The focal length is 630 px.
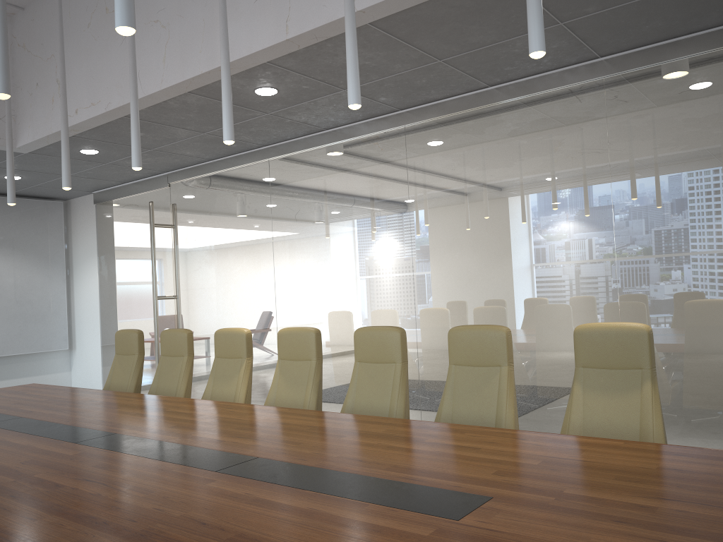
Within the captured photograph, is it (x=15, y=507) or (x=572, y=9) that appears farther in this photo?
(x=572, y=9)

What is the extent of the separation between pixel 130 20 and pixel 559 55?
3.88 m

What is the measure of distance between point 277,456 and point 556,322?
3319 mm

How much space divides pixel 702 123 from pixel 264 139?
4.53 meters

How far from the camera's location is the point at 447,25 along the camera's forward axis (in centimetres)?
441

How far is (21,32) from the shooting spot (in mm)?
6961

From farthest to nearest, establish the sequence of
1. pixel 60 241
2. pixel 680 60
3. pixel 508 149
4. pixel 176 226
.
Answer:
1. pixel 60 241
2. pixel 176 226
3. pixel 508 149
4. pixel 680 60

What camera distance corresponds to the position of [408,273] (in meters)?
6.44

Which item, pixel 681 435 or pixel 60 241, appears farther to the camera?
pixel 60 241

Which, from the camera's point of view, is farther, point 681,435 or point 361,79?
point 361,79

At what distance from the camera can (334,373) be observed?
278 inches

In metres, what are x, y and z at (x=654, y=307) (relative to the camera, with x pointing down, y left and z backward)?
(0.29, -2.34, -5.01)

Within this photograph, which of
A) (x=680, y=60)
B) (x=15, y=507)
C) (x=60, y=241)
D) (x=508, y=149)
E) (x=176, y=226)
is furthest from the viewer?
(x=60, y=241)

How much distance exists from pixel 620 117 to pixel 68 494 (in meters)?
4.76

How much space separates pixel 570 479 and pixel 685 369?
119 inches

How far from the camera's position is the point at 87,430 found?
385 cm

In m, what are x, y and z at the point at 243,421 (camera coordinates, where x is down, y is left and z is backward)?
(0.93, 0.73, -3.87)

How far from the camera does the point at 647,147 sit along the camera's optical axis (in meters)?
5.04

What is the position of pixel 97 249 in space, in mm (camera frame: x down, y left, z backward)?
(-346, 4237, -10061)

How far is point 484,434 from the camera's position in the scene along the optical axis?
3207 millimetres

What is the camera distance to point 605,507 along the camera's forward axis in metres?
2.09

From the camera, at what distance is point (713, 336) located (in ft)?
15.6

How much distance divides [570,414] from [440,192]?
10.1ft
